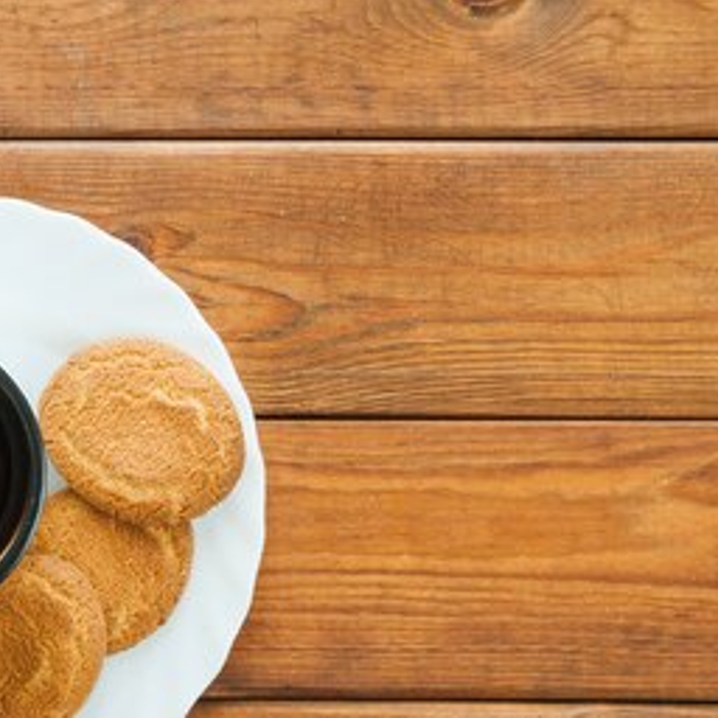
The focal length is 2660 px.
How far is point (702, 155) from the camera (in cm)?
85.1
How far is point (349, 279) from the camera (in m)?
0.846
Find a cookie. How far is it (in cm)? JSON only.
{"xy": [141, 433], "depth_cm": 78.6}
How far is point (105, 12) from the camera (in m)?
0.848
